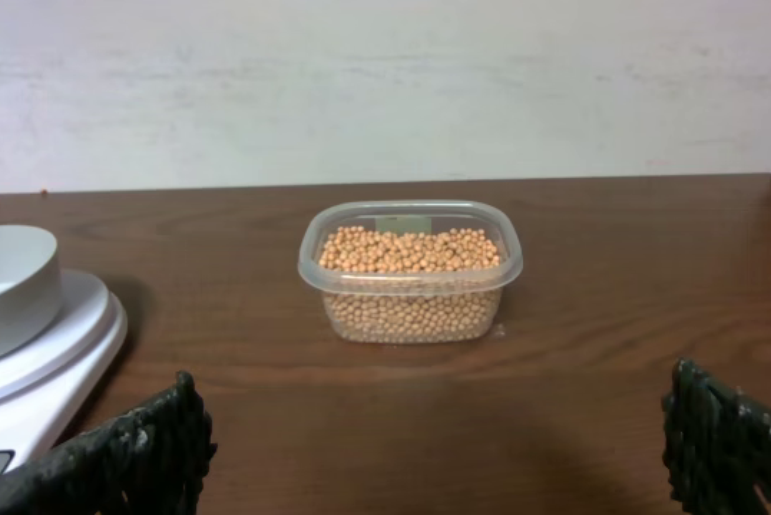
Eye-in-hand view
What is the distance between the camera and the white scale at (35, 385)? Estimated at 0.286 m.
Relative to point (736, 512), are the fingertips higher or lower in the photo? The fingertips are higher in the photo.
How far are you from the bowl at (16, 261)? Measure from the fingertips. I estimate 0.379 m.
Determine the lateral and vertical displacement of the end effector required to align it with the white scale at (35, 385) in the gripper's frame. Go 0.244 m to the left and 0.121 m down.
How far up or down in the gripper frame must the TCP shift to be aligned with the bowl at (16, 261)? The up/down offset of the bowl at (16, 261) from the tool axis, in the gripper's own frame, is 0.071 m down.
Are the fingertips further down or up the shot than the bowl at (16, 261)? In the shot, the fingertips appear further down.
